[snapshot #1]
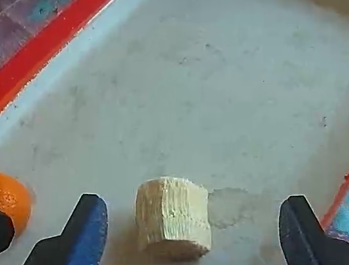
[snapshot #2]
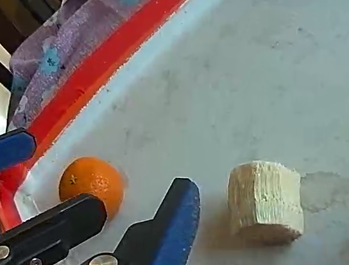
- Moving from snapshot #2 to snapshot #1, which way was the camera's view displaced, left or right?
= right
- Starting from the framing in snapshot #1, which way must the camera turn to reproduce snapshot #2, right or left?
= left
